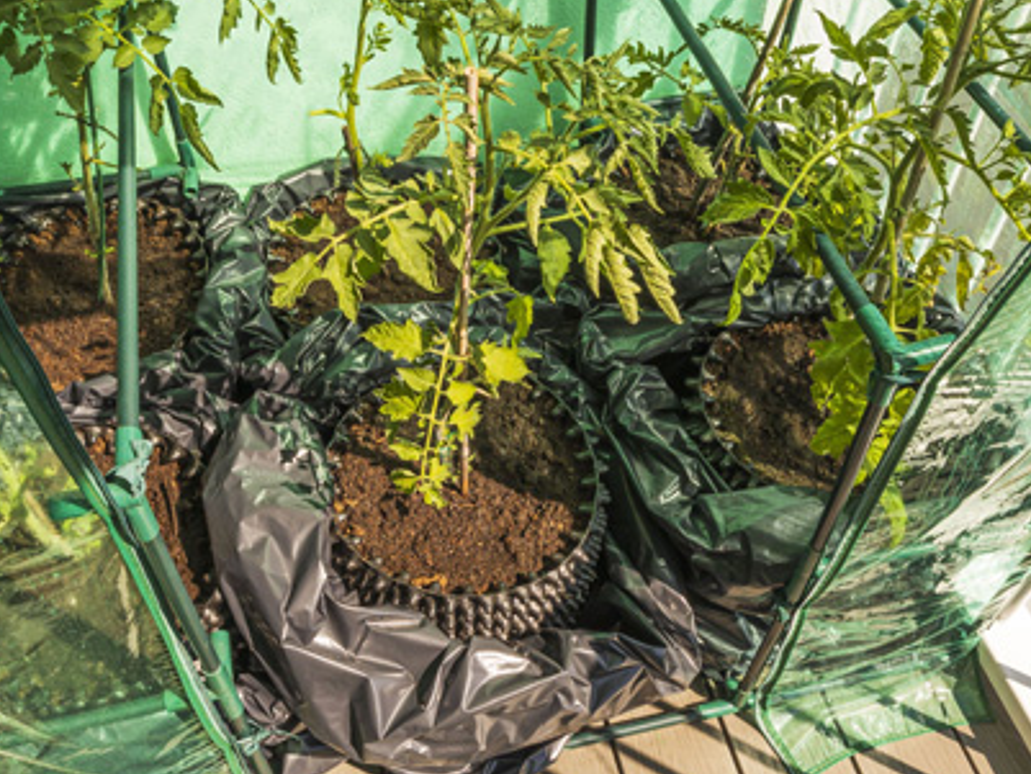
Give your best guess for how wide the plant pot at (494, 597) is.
0.27 m
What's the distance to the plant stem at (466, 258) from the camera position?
1.19 m
